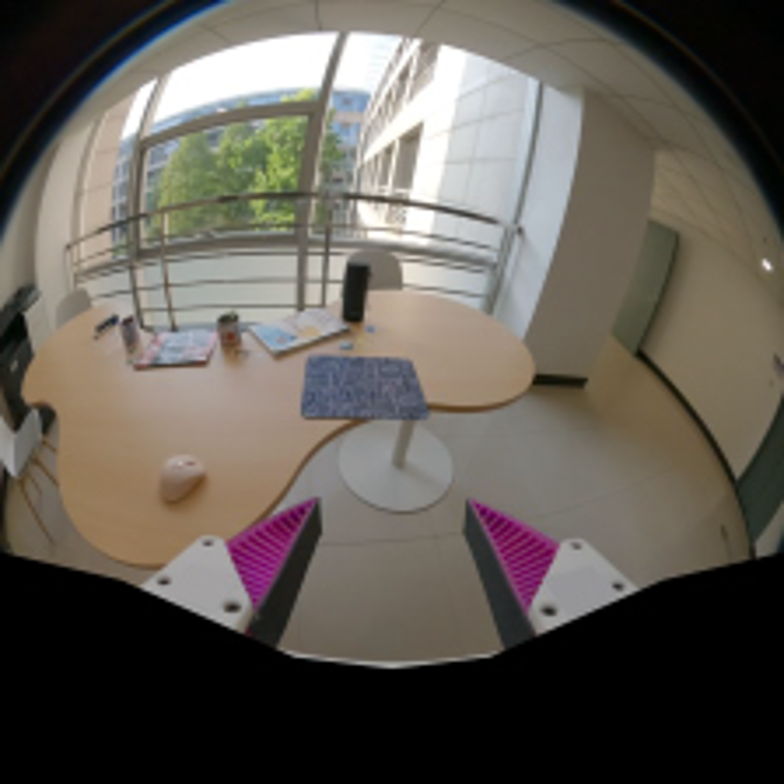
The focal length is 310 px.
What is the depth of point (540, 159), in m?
1.548
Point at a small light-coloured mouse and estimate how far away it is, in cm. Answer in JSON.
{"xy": [183, 477], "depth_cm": 44.6}
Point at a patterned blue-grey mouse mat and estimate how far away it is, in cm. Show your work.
Location: (362, 383)
Opposite edges: (306, 386), (421, 386)
Size in pixels = 421 - 306 = 115 px
Real size ≈ 30.0 cm
Distance from the camera = focal length · real size / size in pixels = 310 · 30.0 / 115 = 80.9 cm
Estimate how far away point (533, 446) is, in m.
1.776
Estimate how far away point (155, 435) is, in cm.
53.2
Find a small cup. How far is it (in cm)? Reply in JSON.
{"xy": [229, 334], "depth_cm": 80.5}
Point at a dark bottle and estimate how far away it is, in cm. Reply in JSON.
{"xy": [355, 292], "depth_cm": 98.9}
